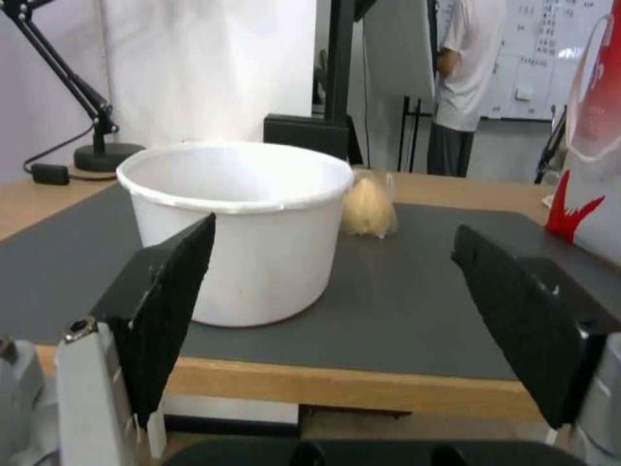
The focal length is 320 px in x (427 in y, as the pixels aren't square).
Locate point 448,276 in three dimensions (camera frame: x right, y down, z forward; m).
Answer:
(0.164, 0.038, 0.370)

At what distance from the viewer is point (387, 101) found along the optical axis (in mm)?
2908

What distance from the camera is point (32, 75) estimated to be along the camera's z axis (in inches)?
31.02

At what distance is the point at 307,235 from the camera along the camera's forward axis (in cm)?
25.3

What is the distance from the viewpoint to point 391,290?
0.337 meters

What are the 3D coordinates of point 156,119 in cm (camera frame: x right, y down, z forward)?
(-41.7, -23.3, 84.4)

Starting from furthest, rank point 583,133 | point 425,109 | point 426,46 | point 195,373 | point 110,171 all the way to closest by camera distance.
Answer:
point 425,109 > point 426,46 > point 110,171 > point 583,133 > point 195,373

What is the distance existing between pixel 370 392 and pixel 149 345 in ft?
0.641

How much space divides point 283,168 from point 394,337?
0.216 m

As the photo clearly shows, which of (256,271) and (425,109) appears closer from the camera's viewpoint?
(256,271)

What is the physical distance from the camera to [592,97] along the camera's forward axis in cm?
41.3

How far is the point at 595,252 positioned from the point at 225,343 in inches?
20.38

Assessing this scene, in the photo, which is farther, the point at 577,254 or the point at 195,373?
the point at 577,254

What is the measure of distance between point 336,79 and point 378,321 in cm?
76.2

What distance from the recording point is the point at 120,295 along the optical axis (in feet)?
0.263

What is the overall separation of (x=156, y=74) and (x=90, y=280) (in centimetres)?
64.9

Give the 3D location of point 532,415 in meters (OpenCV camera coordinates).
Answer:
(0.175, 0.107, 0.243)

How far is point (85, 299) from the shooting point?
28.3 centimetres

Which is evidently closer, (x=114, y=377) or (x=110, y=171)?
(x=114, y=377)

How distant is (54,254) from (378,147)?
2.924 m

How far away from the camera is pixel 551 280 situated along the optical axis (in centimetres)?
8.7

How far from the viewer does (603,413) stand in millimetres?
70

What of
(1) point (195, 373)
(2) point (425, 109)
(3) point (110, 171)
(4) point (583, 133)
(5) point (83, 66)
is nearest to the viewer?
(1) point (195, 373)
